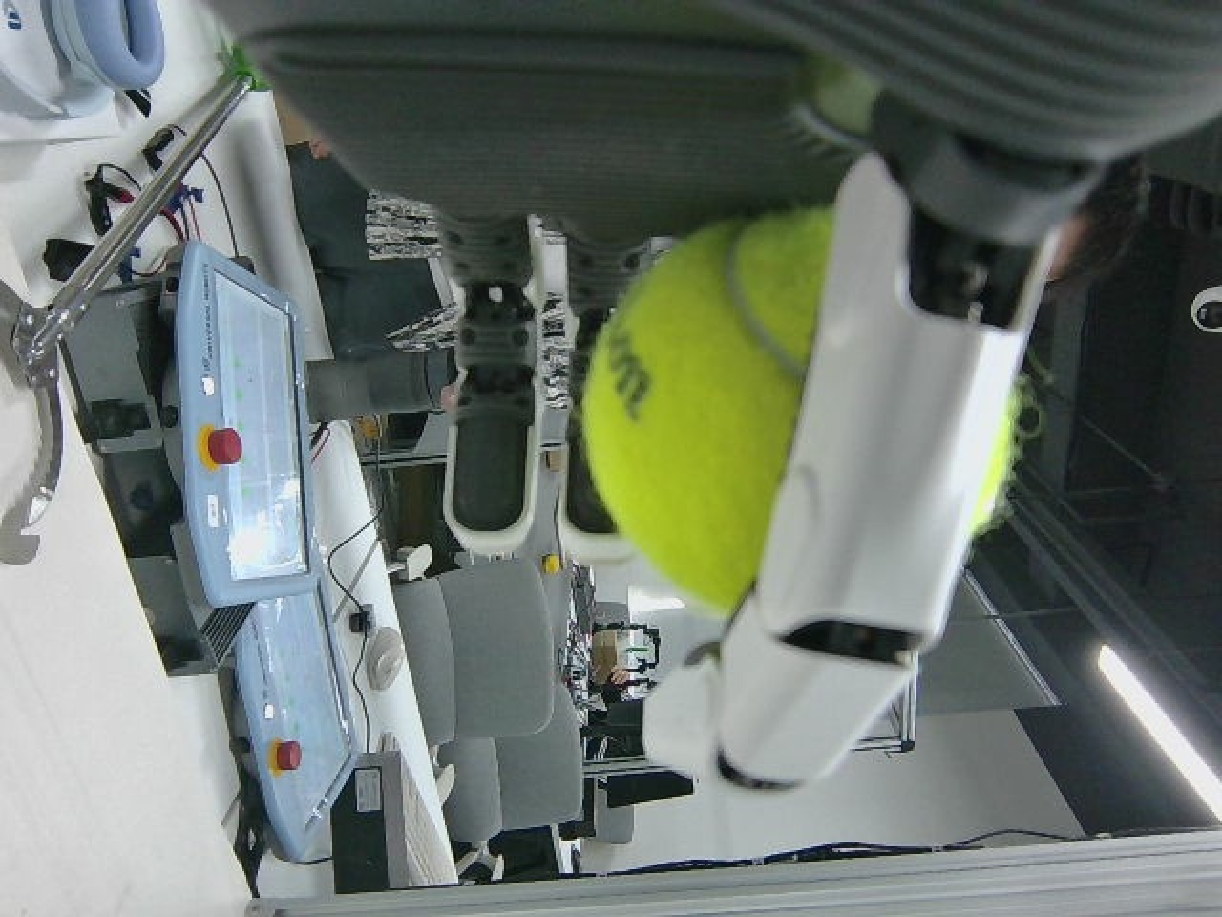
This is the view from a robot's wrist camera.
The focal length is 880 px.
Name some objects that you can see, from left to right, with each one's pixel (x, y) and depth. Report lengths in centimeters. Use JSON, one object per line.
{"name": "metal rod", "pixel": [71, 304], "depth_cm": 57.5}
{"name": "blue control panel", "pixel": [241, 379], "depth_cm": 77.0}
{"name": "blue control panel", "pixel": [289, 660], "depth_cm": 94.4}
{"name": "gray office chair", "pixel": [478, 640], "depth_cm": 219.3}
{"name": "gray office chair", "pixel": [520, 782], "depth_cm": 258.4}

